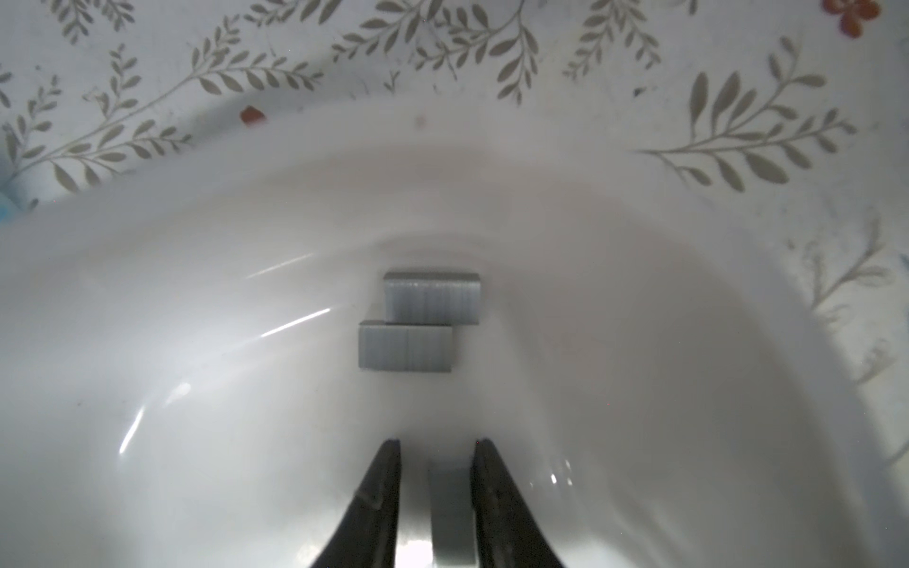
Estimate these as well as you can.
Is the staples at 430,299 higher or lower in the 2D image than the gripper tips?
Higher.
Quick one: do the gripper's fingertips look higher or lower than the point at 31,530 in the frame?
Higher.
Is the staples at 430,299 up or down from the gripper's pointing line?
Up.
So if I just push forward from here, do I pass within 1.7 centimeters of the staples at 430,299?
Nope.
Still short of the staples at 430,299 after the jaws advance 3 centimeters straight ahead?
Nope.
